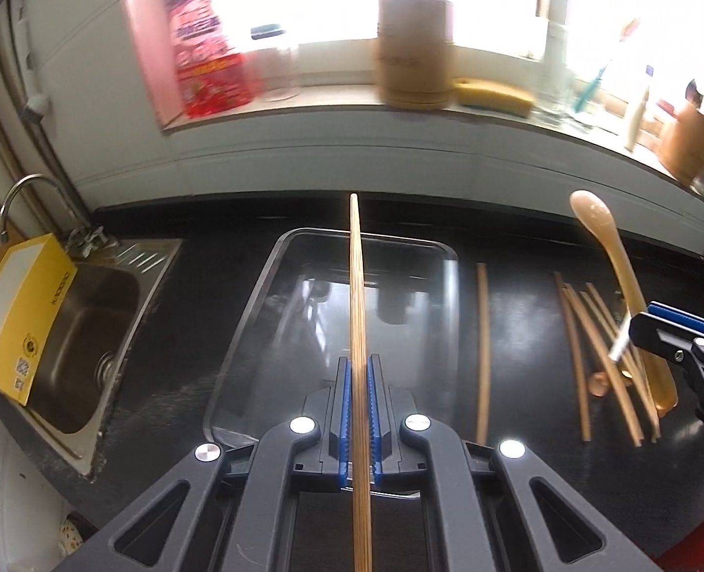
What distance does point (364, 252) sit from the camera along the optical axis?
1.198 ft

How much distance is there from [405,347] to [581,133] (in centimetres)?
37.5

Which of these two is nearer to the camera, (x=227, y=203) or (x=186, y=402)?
(x=186, y=402)

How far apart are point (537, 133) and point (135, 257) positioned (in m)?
0.636

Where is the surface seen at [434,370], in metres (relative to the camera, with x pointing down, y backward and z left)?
(0.086, -0.294, -0.084)

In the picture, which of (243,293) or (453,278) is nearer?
(453,278)

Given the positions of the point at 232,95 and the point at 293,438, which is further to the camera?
the point at 232,95

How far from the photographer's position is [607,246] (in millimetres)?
125

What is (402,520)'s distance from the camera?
20.7 centimetres

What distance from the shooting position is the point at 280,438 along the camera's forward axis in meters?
0.072

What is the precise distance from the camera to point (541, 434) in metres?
0.240

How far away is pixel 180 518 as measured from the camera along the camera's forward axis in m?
0.042

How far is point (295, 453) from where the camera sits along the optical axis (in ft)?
0.228

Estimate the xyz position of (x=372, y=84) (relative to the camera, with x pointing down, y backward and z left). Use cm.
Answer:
(-27.9, -35.3, -2.8)

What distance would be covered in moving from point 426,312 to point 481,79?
31.6 centimetres

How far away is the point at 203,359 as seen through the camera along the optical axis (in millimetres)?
317

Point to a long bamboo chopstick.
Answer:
[356,286]

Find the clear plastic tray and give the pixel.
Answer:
(445, 261)

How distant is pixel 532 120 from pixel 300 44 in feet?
1.049
